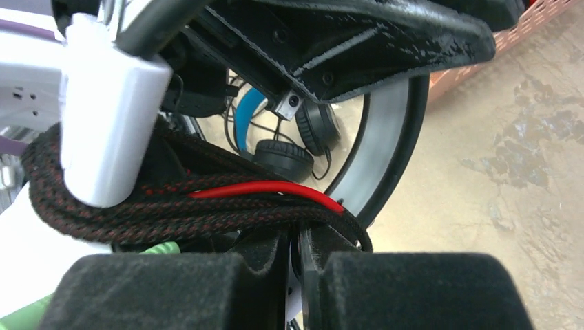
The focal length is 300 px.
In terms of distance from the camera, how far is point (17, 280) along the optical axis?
0.069 meters

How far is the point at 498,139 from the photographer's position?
45.3cm

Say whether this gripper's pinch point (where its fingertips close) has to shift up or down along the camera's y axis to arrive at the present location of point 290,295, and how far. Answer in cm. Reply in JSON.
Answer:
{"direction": "down", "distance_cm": 3.4}

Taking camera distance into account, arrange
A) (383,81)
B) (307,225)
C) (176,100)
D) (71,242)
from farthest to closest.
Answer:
(176,100)
(383,81)
(307,225)
(71,242)

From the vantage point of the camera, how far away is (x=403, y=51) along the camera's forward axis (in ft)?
0.344

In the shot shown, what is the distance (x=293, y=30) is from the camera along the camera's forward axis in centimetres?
13.2

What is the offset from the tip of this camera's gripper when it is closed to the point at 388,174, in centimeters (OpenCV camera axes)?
(4.8, -1.3, 0.1)

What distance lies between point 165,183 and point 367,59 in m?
0.089

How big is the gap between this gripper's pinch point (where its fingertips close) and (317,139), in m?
0.312

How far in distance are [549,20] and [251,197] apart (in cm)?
58.5

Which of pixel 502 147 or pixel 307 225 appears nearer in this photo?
pixel 307 225

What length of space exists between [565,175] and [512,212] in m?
0.088

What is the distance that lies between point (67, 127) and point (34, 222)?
0.025 metres

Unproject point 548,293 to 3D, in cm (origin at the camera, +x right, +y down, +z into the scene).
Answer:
(34.2, 16.8, 40.3)

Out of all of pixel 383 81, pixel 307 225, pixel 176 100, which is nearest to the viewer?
pixel 307 225

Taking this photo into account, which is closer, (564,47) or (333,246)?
(333,246)

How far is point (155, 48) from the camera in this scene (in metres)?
0.063

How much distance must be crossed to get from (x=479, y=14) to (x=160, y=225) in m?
0.107

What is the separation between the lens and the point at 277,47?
13.2 cm

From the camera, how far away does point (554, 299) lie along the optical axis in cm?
39.9

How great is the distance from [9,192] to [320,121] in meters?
0.863

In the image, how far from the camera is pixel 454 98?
483 mm

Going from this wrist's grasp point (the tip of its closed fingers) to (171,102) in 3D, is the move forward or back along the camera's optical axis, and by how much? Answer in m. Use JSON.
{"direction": "forward", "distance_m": 0.108}

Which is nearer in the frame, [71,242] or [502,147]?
[71,242]

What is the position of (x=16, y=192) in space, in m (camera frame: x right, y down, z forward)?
(-0.733, 0.060, 0.772)

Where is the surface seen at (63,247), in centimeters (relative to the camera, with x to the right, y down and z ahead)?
(-5.6, 1.8, 7.0)

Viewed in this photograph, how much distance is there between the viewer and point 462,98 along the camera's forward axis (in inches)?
18.87
